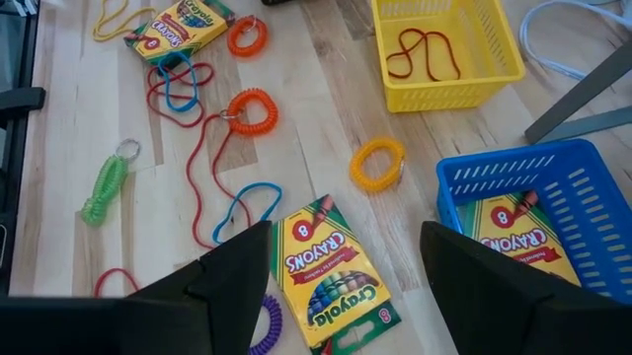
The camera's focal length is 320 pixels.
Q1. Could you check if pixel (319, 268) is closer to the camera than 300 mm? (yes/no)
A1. yes

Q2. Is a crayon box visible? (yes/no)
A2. yes

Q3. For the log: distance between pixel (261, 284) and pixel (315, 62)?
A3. 303 mm

